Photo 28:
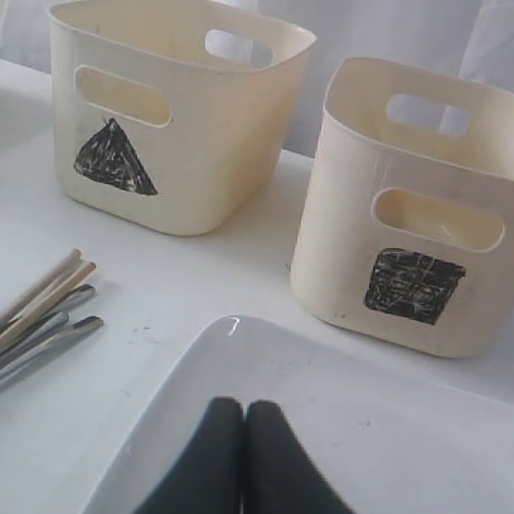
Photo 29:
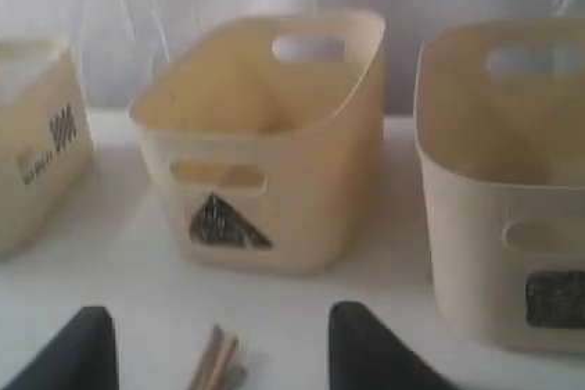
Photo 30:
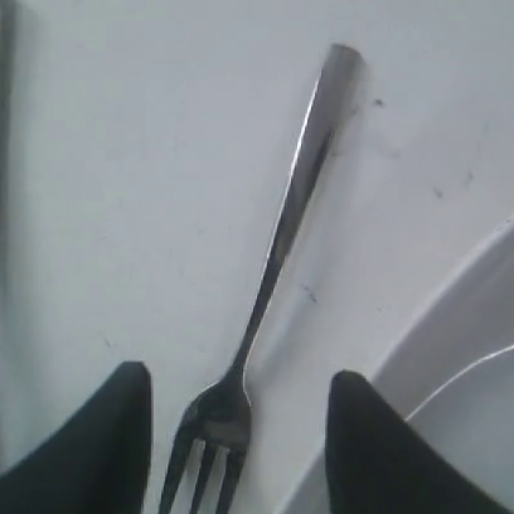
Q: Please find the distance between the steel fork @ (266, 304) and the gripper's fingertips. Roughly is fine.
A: About 77 mm.
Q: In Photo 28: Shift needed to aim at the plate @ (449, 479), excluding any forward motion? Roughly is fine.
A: 118 mm to the right, 158 mm down.
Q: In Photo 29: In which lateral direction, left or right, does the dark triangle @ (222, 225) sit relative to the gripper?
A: Right.
